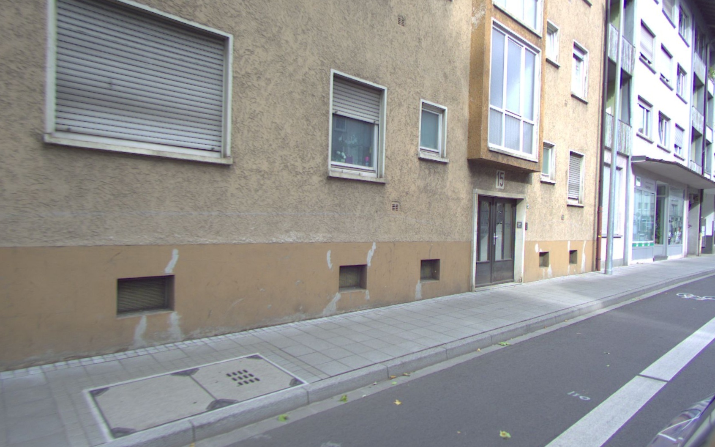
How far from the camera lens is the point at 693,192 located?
25.0 m

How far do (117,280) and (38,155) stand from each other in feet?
4.48

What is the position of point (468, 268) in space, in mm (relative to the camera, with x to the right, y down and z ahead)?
(2199, 866, 8539)

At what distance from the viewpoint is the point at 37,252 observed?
368cm

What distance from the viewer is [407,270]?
7.27 meters

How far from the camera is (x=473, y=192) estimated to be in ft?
28.2

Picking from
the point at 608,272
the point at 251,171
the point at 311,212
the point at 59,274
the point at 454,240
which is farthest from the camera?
the point at 608,272

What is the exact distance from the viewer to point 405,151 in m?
7.15

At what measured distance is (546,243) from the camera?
1098 centimetres

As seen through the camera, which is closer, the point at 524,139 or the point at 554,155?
the point at 524,139

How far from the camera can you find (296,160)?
5.61m

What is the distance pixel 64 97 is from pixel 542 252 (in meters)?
10.5

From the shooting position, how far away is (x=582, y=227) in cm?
1262

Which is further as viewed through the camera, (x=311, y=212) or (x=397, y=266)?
(x=397, y=266)

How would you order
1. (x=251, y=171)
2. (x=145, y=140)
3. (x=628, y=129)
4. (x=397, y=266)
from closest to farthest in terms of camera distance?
(x=145, y=140) < (x=251, y=171) < (x=397, y=266) < (x=628, y=129)

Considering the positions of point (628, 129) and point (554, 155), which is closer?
point (554, 155)

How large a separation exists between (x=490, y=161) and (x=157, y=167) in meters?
6.80

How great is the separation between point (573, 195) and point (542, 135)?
334 cm

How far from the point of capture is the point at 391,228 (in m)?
6.97

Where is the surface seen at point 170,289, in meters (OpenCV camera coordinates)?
(-2.12, 0.72, 4.63)

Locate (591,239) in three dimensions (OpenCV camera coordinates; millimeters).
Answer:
(7070, 480, 13139)

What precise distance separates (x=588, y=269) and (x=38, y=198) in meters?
13.5

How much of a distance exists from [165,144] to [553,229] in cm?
995
